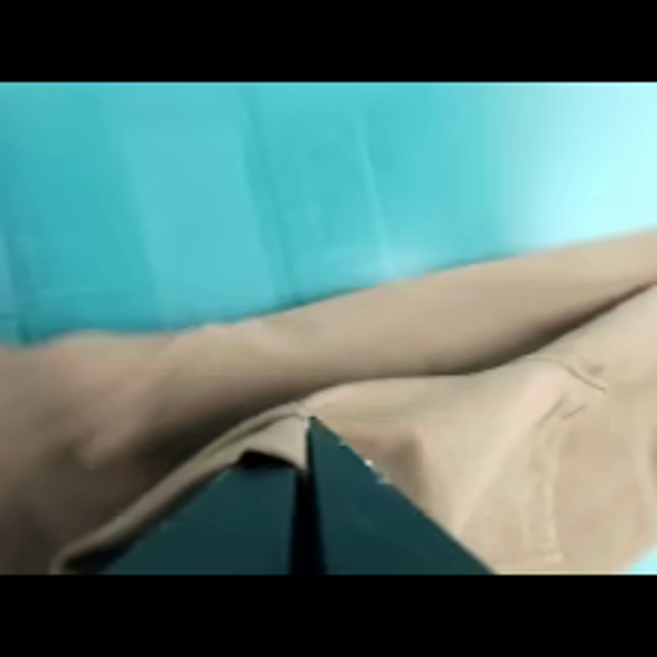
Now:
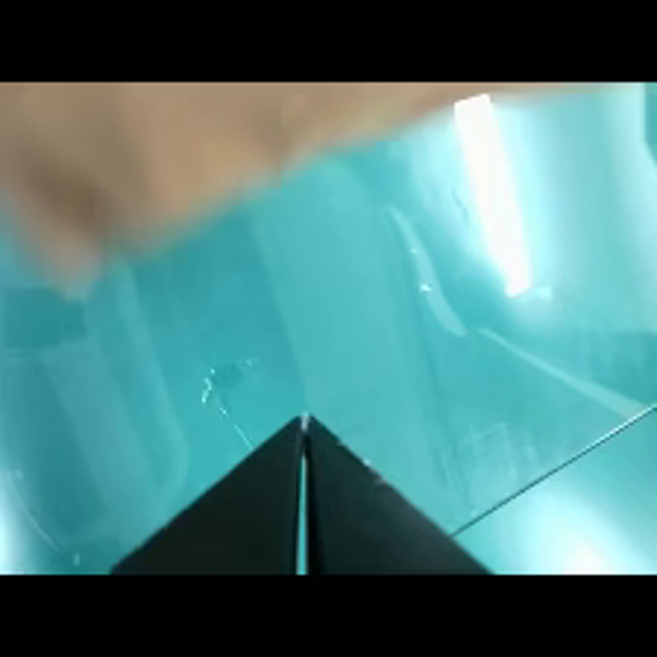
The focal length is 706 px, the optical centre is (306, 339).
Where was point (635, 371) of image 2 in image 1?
out of view
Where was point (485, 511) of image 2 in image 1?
out of view
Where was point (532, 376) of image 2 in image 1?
out of view
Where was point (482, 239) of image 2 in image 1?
out of view
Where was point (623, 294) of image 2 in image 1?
out of view
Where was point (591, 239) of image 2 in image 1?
out of view
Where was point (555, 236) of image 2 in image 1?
out of view
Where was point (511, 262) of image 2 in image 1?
out of view
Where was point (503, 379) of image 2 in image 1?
out of view
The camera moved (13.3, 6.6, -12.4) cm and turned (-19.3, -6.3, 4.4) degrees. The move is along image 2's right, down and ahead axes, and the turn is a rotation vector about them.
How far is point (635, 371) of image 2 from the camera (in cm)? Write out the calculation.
Same point in image 1: out of view, so can't triangulate
Estimated depth ≈ 59.3 cm
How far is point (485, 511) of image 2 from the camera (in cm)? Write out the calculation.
Same point in image 1: out of view, so can't triangulate
Estimated depth ≈ 53.6 cm
